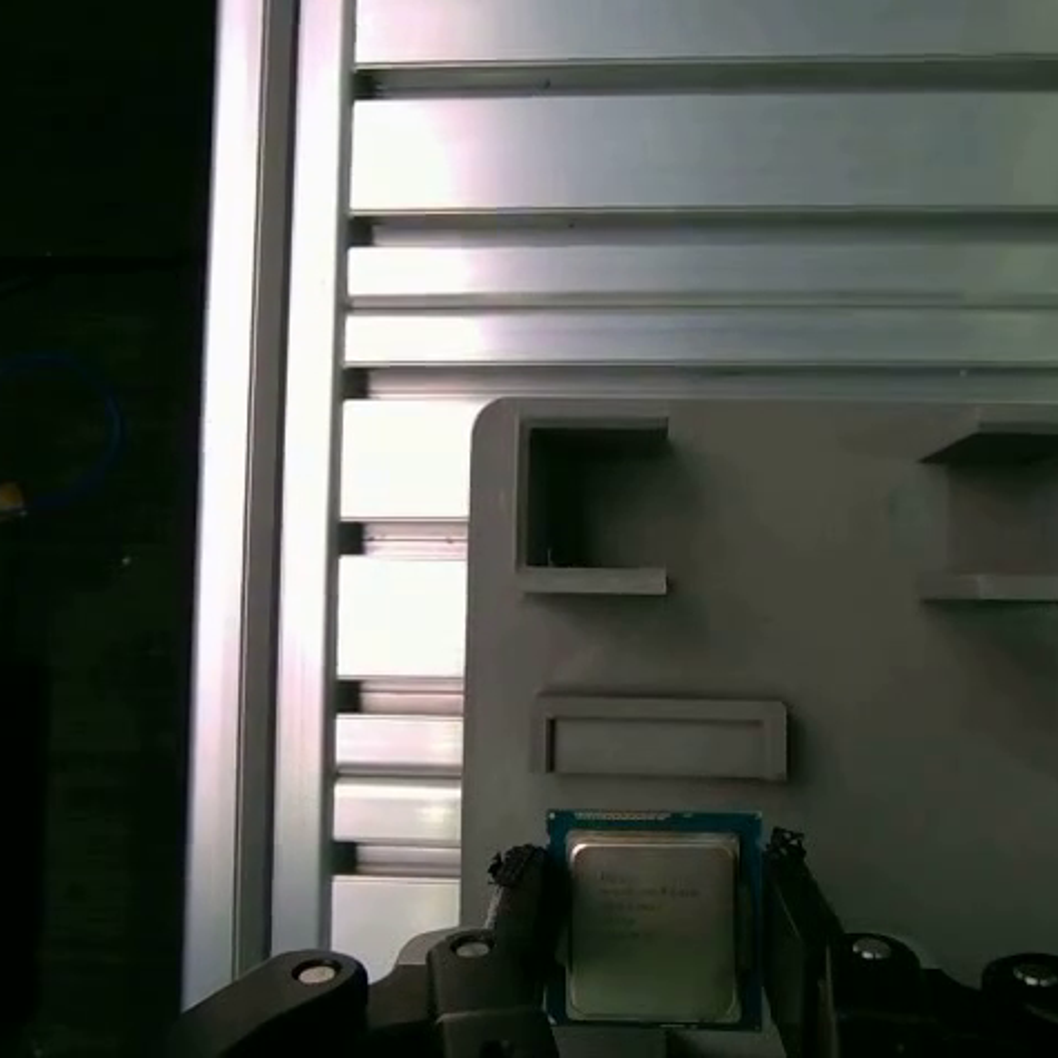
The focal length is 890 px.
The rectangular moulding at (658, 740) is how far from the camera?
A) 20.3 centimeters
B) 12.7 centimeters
A) 20.3 centimeters
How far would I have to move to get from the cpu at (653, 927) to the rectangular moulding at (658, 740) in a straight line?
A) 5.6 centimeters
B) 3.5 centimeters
A) 5.6 centimeters
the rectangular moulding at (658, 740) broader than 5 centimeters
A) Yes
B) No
B) No
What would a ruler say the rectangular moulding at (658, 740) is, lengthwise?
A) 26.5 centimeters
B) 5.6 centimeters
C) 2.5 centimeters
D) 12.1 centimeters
B) 5.6 centimeters
